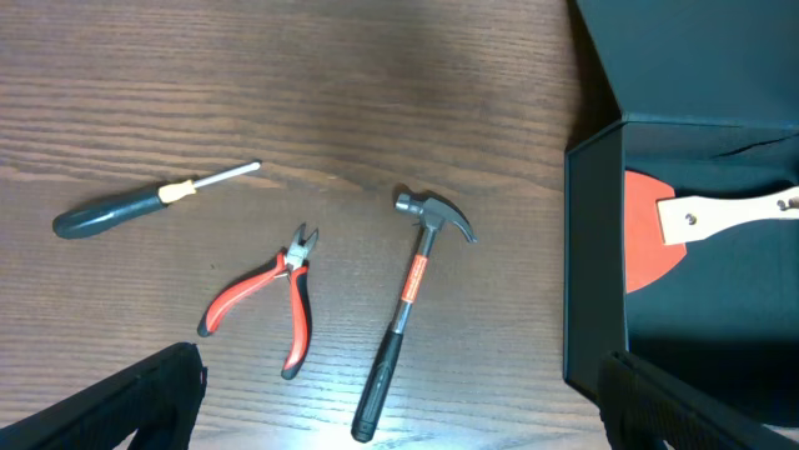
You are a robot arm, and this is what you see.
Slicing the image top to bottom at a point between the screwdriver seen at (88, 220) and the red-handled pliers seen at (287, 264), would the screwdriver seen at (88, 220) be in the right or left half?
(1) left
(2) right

1

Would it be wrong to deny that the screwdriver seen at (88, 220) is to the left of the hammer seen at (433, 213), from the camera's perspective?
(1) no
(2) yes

2

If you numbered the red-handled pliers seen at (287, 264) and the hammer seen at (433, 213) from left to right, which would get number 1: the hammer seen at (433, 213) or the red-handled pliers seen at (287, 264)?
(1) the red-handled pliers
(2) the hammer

1

